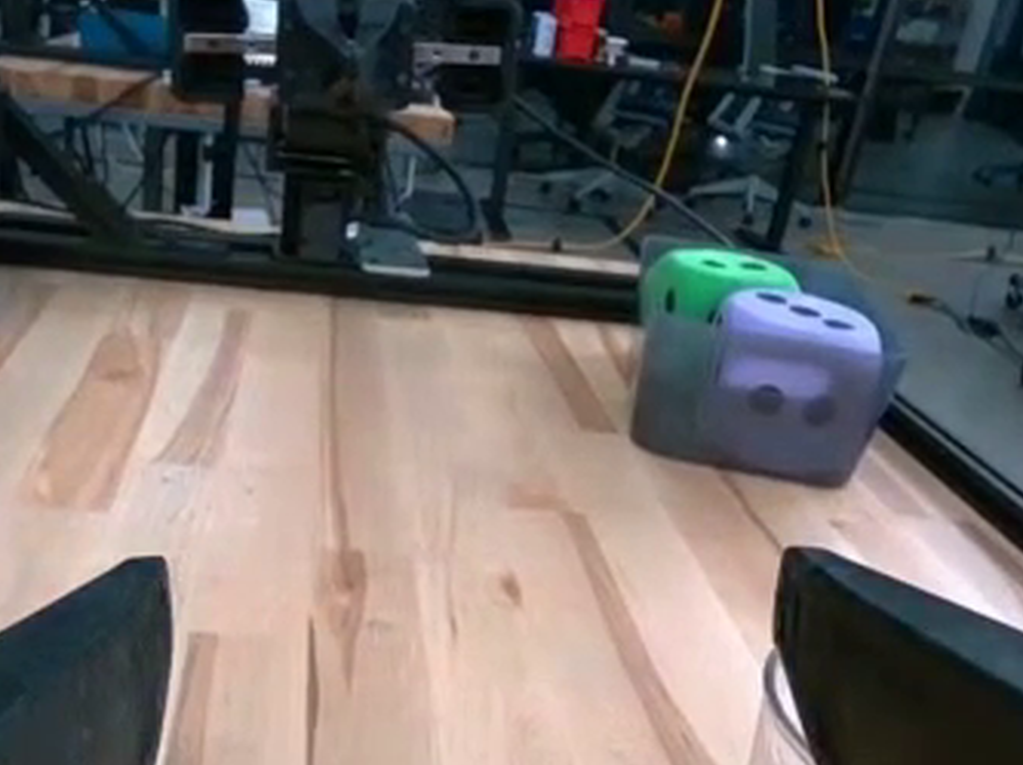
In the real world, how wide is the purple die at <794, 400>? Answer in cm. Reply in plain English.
The breadth of the purple die at <794, 400> is about 8.8 centimetres.
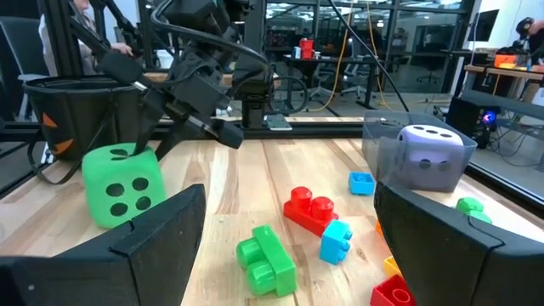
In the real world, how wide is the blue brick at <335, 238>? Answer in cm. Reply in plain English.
The breadth of the blue brick at <335, 238> is about 3.0 centimetres.
